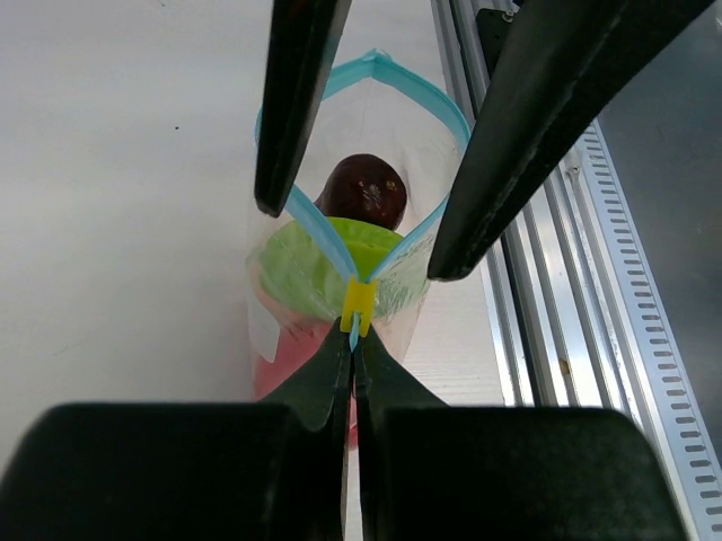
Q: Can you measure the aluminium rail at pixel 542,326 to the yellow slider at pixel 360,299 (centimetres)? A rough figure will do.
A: It comes to 29 cm.
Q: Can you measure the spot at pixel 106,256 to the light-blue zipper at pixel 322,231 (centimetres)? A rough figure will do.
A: It comes to 25 cm.
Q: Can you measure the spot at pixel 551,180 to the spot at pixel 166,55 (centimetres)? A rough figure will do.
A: It comes to 39 cm.
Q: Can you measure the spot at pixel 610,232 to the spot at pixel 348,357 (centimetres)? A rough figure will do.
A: It comes to 41 cm.
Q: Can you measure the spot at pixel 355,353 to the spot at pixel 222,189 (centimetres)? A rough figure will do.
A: It comes to 29 cm.
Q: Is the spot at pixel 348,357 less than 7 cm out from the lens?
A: no
